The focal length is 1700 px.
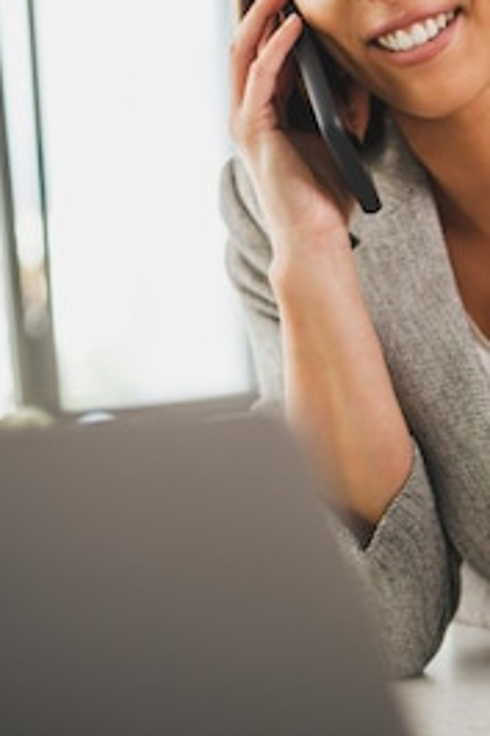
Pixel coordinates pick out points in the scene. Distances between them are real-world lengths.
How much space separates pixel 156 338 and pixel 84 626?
19.8 feet

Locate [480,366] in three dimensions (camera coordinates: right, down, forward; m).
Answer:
(0.18, 0.00, 1.29)

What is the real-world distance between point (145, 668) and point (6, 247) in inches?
229

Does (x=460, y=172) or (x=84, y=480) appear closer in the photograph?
(x=84, y=480)

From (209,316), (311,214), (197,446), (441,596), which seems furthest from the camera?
(209,316)

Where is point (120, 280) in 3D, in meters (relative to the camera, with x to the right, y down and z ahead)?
(-0.47, -0.33, 6.40)

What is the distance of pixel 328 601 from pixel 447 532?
2.98 ft

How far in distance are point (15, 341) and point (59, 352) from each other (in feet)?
0.55

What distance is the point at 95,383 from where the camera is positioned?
639 centimetres

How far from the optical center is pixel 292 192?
150 centimetres

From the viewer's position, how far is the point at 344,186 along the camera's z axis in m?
1.53

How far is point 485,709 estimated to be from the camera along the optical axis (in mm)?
973

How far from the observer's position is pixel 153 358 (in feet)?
21.3

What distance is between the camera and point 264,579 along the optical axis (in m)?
0.43

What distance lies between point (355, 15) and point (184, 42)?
5200 mm

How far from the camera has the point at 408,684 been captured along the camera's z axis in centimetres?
109

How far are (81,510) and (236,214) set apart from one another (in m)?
1.18

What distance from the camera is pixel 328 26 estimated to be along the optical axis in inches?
59.4

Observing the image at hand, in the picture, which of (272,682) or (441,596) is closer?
(272,682)

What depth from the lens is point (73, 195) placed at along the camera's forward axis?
630cm

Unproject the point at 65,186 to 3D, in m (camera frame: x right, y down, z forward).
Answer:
(-0.66, -0.67, 6.28)

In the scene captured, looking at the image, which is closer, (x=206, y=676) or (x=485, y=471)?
(x=206, y=676)

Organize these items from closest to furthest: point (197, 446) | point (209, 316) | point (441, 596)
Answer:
point (197, 446), point (441, 596), point (209, 316)
